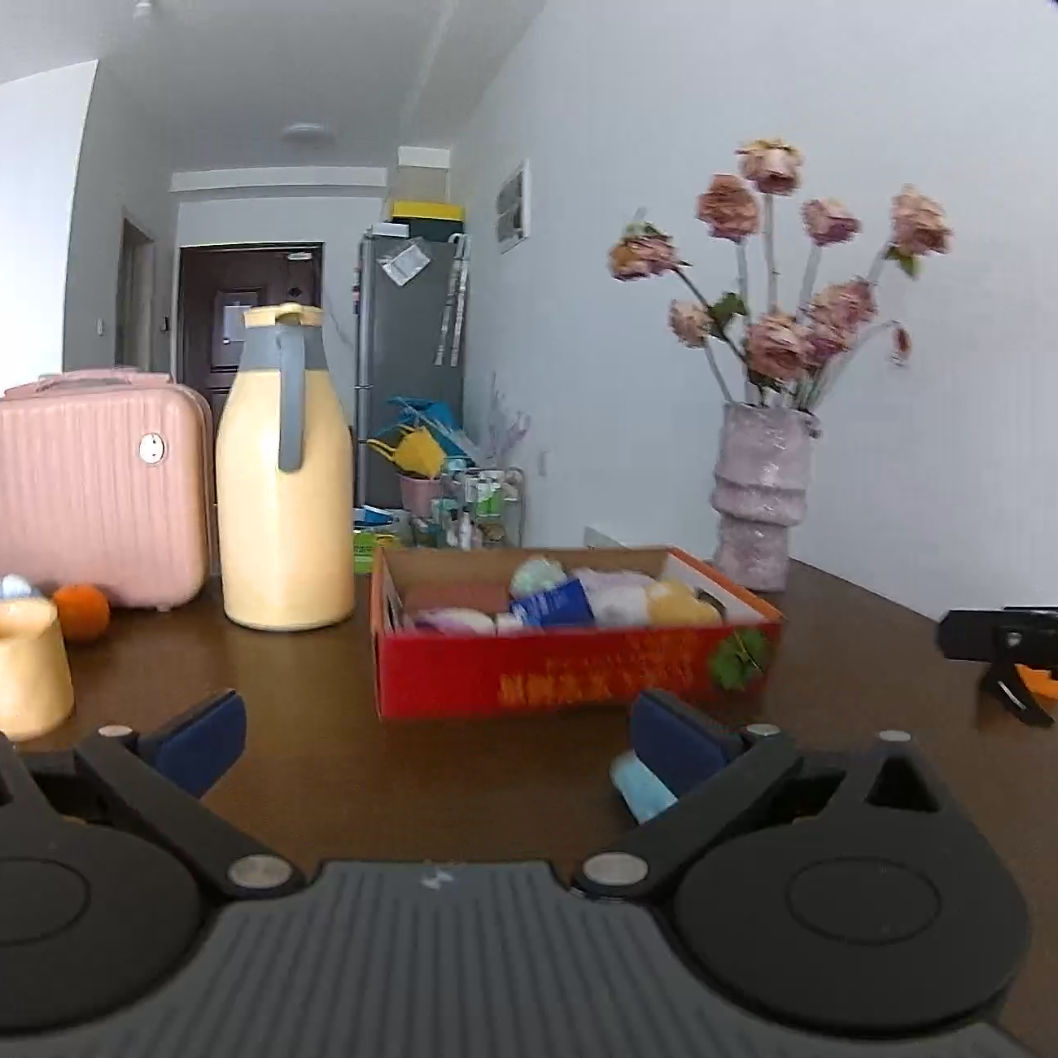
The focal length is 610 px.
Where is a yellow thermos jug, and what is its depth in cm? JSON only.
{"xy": [286, 481], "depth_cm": 54.4}
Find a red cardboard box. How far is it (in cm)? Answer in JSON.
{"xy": [567, 680], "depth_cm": 43.0}
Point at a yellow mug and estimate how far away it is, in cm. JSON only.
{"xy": [10, 668], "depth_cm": 33.8}
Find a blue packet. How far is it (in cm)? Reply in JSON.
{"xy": [551, 607], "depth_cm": 54.0}
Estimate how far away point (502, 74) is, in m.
2.243
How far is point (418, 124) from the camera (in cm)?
302.2
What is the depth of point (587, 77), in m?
1.473
